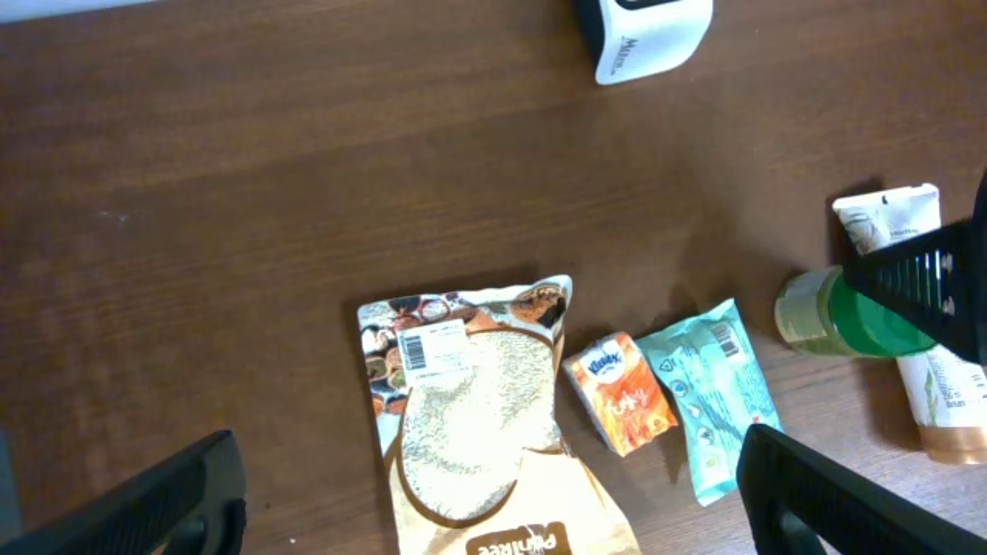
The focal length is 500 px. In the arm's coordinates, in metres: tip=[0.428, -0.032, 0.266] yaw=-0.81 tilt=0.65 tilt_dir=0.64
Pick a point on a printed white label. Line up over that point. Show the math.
Printed white label: pixel (434, 346)
Spot straight below the gripper: (457, 397)
Error right in the picture ≈ -0.017 m
Error up in the picture ≈ 0.036 m
Picture right, in the arm's axes = (cos(yaw), sin(yaw)) = (cos(-0.81), sin(-0.81)) = (0.689, -0.724)
Picture up, in the arm's axes = (-sin(yaw), cos(yaw)) = (0.724, 0.689)
Move = error right · picture right + error up · picture up = -0.017 · (0.689, -0.724) + 0.036 · (0.724, 0.689) = (0.014, 0.037) m
Target = tip + move = (0.428, -0.032) + (0.014, 0.037) = (0.442, 0.005) m
Length of the move = √(0.014² + 0.037²) = 0.040 m
Lined up before the move (within 0.02 m)? 0.040 ≥ 0.02, so no
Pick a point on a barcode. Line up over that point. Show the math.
Barcode: pixel (720, 330)
Spot straight below the gripper: (457, 397)
Error right in the picture ≈ 0.189 m
Error up in the picture ≈ 0.049 m
Picture right, in the arm's axes = (cos(yaw), sin(yaw)) = (cos(-0.81), sin(-0.81)) = (0.689, -0.724)
Picture up, in the arm's axes = (-sin(yaw), cos(yaw)) = (0.724, 0.689)
Move = error right · picture right + error up · picture up = 0.189 · (0.689, -0.724) + 0.049 · (0.724, 0.689) = (0.166, -0.103) m
Target = tip + move = (0.428, -0.032) + (0.166, -0.103) = (0.594, -0.135) m
Length of the move = √(0.166² + (-0.103)²) = 0.195 m
Lined up before the move (within 0.02 m)? 0.195 ≥ 0.02, so no
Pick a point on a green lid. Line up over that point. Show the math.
Green lid: pixel (875, 330)
Spot straight below the gripper: (457, 397)
Error right in the picture ≈ 0.260 m
Error up in the picture ≈ 0.045 m
Picture right, in the arm's axes = (cos(yaw), sin(yaw)) = (cos(-0.81), sin(-0.81)) = (0.689, -0.724)
Picture up, in the arm's axes = (-sin(yaw), cos(yaw)) = (0.724, 0.689)
Move = error right · picture right + error up · picture up = 0.260 · (0.689, -0.724) + 0.045 · (0.724, 0.689) = (0.212, -0.157) m
Target = tip + move = (0.428, -0.032) + (0.212, -0.157) = (0.640, -0.189) m
Length of the move = √(0.212² + (-0.157)²) = 0.264 m
Lined up before the move (within 0.02 m)? 0.264 ≥ 0.02, so no
